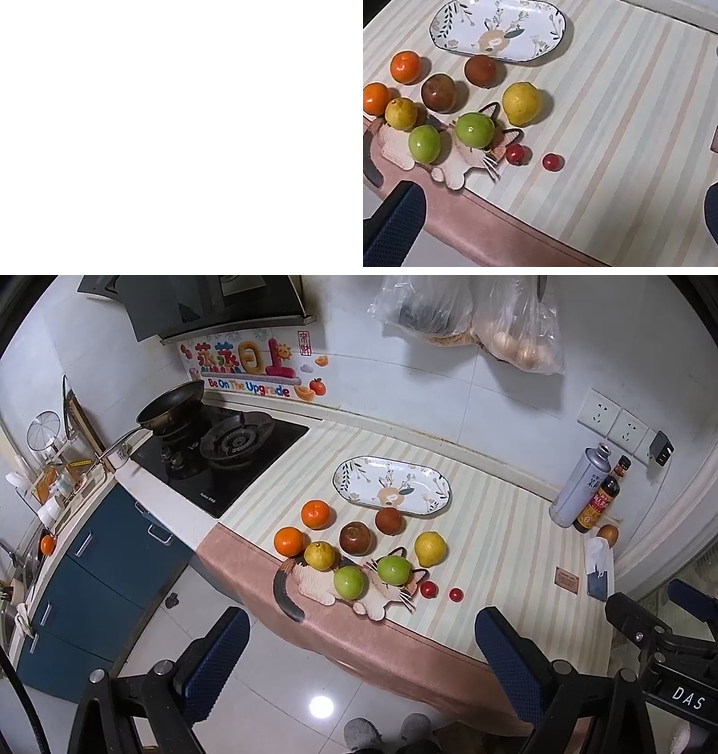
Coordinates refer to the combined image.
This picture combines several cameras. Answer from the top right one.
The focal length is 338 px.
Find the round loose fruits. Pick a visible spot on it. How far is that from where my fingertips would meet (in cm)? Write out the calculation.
Where the fingertips would meet: pixel (567, 180), depth ≈ 12.9 cm
Round loose fruits: pixel (445, 93), depth ≈ 52.9 cm
Ahead = object depth − fingertip depth = 52.9 − 12.9 = 40.0 cm
Right of the fingertips ≈ -19.7 cm
Down from the fingertips ≈ -2.6 cm
Total distance = √(ahead² + right² + down²) = √(40.0² + (-19.7)² + (-2.6)²) = 44.7 cm
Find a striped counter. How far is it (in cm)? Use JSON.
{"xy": [649, 109], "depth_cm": 54.3}
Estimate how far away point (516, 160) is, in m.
0.485
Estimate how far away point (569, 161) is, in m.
0.500
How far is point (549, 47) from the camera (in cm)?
60.3
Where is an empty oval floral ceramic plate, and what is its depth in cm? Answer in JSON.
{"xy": [502, 29], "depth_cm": 64.9}
